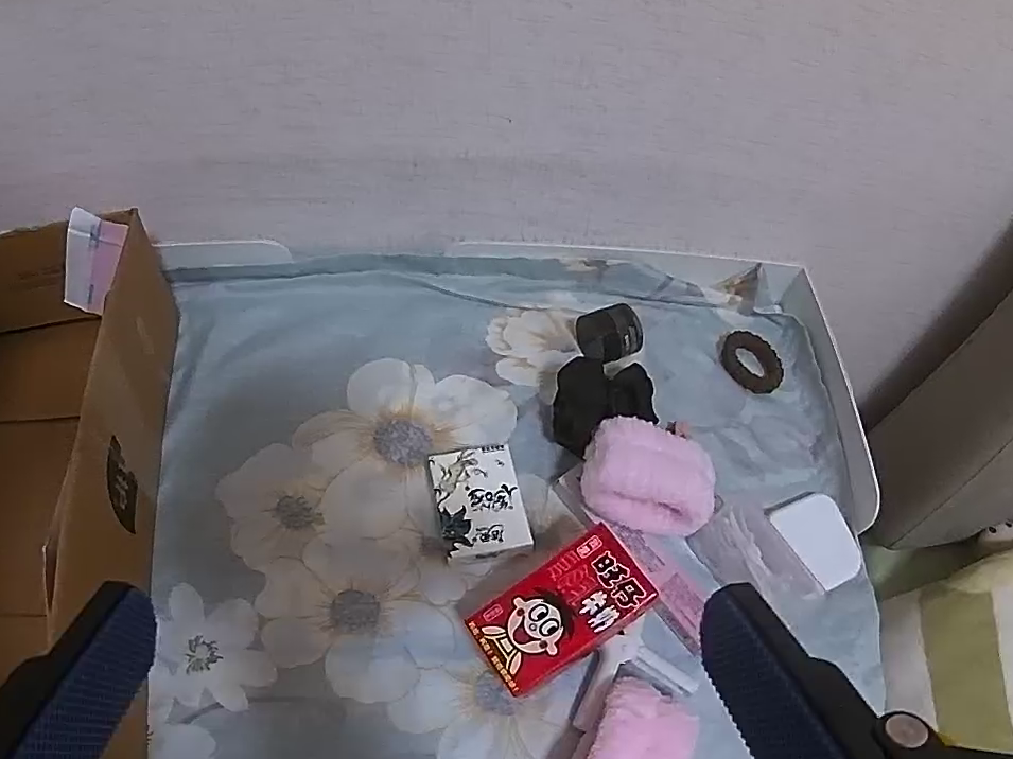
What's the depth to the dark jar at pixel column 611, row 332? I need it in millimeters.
About 380mm
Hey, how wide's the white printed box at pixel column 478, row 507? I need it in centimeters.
About 4.6cm
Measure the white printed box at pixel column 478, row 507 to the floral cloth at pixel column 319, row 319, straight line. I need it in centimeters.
About 16.5cm
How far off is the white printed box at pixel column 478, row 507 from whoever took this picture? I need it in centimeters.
About 33.6cm
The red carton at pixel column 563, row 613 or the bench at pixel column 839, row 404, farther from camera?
The bench
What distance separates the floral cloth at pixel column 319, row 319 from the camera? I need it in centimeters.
About 41.6cm
